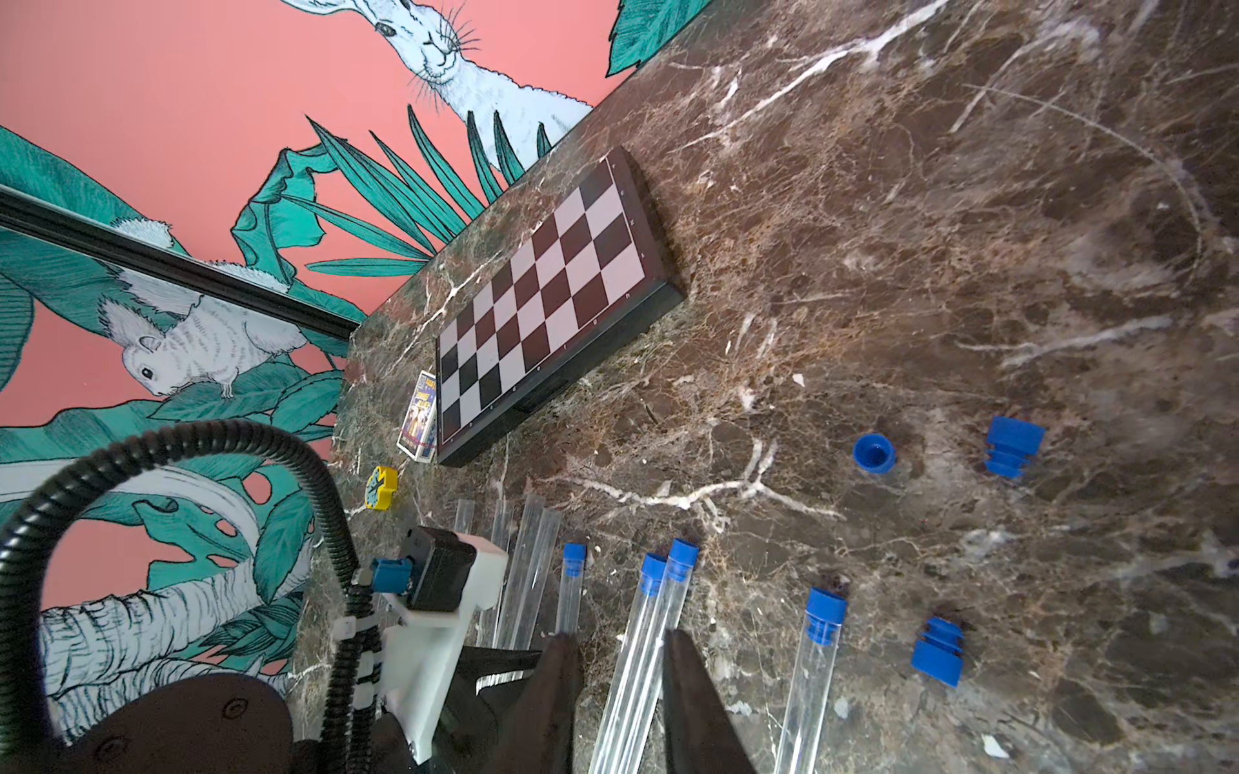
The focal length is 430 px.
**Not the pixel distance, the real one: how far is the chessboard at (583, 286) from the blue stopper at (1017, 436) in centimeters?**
26.6

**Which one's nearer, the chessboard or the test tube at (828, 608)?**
test tube

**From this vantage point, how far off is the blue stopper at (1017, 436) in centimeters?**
16.7

